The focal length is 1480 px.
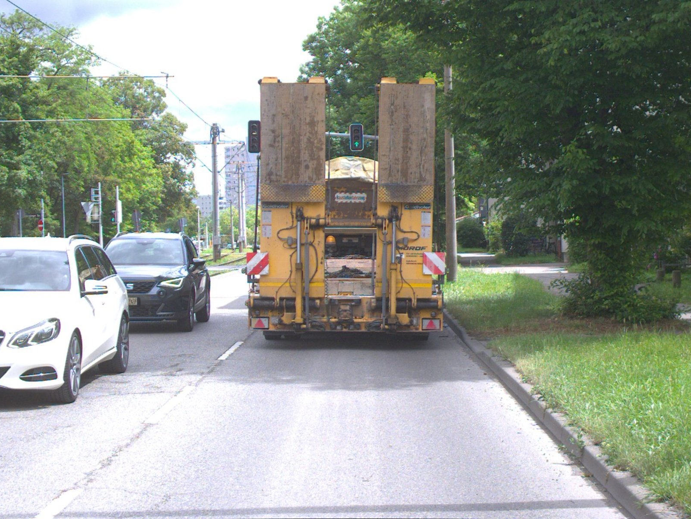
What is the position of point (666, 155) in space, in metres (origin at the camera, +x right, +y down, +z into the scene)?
(4.53, -1.45, 20.91)

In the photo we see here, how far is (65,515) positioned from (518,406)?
595 centimetres

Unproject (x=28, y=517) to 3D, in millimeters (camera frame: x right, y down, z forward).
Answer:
(-1732, 1401, 8098)

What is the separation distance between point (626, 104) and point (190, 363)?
22.3ft

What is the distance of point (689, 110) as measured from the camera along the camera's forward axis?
2018 cm

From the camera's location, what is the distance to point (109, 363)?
14695 mm

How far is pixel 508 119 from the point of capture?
77.0 feet

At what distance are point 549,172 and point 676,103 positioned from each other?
4.06 metres

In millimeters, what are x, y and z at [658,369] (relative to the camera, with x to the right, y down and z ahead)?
(2867, 994, 13535)

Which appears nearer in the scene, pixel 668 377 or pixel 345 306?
pixel 668 377

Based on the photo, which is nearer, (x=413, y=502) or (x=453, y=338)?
(x=413, y=502)

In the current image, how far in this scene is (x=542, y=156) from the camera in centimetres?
2069

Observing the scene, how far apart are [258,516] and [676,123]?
40.9 feet

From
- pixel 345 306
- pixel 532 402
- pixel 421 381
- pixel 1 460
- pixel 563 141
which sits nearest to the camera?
pixel 1 460

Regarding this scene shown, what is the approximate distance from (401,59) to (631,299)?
39.6 meters

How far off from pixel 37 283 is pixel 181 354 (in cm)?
348

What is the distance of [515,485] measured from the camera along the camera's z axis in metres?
9.12

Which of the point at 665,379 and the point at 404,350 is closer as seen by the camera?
the point at 665,379

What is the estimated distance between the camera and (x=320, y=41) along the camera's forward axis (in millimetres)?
70634

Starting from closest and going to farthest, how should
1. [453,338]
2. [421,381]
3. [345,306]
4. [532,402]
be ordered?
[532,402] → [421,381] → [345,306] → [453,338]

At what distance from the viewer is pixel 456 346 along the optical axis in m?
20.4

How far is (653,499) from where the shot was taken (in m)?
7.91

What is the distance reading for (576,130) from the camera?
20.2 m
